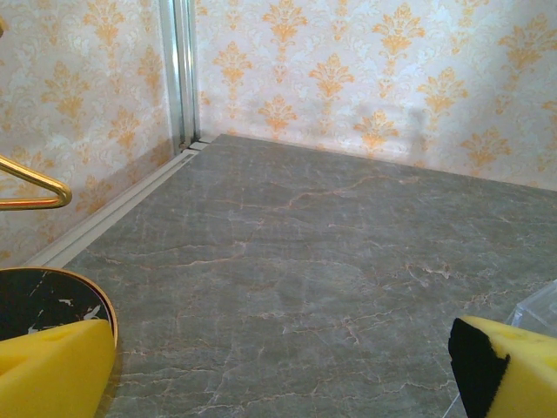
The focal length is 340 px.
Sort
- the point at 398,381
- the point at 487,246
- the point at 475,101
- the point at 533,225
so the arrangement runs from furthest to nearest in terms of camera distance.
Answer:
the point at 475,101 → the point at 533,225 → the point at 487,246 → the point at 398,381

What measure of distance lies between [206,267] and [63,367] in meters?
0.20

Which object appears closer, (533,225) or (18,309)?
(18,309)

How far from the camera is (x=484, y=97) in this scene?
16.43 inches

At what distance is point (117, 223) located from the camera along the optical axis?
0.32m

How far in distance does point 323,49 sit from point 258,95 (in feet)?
0.37

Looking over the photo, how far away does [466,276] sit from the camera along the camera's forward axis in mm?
288

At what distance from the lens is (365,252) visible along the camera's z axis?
307mm

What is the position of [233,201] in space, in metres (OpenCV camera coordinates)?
(-0.043, -0.009, 0.365)

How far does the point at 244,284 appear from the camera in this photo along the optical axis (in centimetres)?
26.5

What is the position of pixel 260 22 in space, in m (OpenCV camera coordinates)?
(-0.018, -0.250, 0.453)

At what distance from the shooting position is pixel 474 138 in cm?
44.2

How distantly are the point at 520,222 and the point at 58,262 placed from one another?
1.470ft

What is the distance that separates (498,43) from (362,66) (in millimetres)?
152

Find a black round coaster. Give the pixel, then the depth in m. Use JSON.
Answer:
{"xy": [39, 300], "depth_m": 0.214}

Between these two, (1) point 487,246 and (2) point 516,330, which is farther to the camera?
(1) point 487,246

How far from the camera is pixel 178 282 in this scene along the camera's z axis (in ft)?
0.86

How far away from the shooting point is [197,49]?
0.50m
